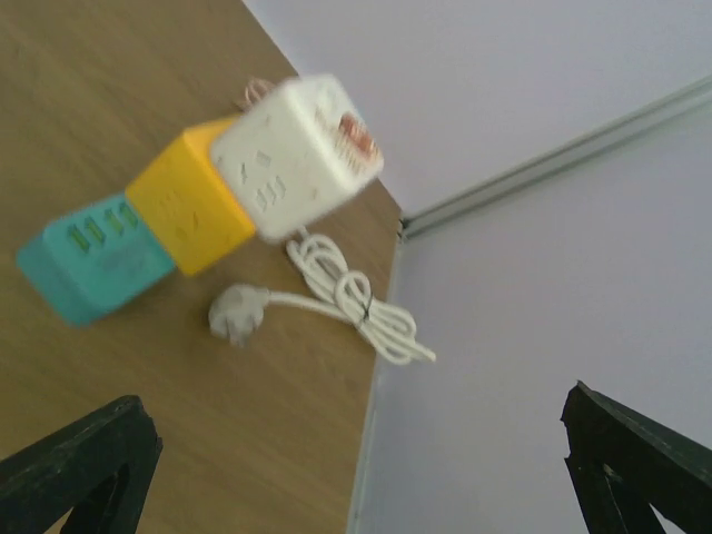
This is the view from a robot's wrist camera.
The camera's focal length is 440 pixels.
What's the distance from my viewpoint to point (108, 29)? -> 30 centimetres
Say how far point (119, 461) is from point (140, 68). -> 31 centimetres
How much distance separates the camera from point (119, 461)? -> 8 centimetres
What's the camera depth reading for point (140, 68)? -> 31 centimetres
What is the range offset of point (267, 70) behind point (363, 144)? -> 23 centimetres
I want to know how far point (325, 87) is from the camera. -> 21 centimetres
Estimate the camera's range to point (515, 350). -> 40 centimetres
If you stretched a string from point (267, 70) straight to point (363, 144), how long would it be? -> 28 centimetres
